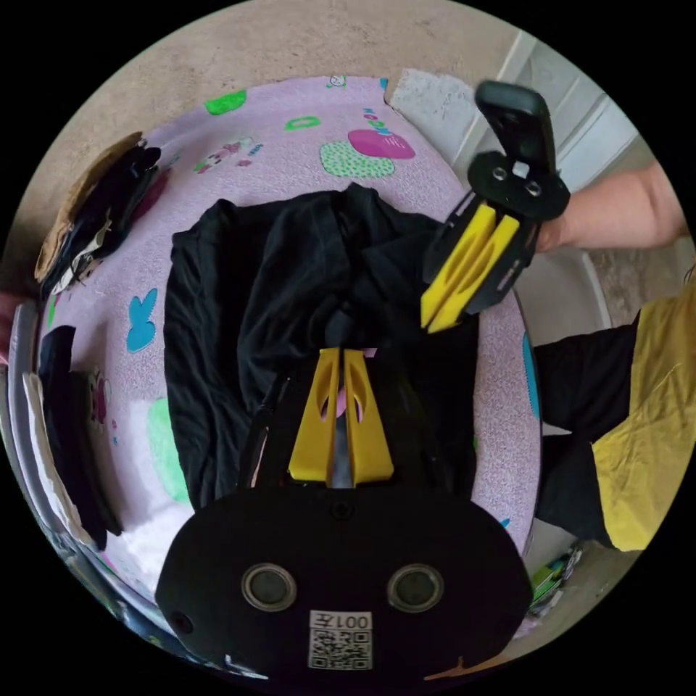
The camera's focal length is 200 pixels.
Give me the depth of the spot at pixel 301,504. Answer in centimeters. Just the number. 4.7
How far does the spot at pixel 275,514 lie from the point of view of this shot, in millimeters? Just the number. 43
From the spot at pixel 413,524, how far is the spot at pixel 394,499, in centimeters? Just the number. 0.9
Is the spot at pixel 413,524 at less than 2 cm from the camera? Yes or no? no
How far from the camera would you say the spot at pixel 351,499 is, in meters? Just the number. 0.049
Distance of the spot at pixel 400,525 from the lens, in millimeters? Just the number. 43
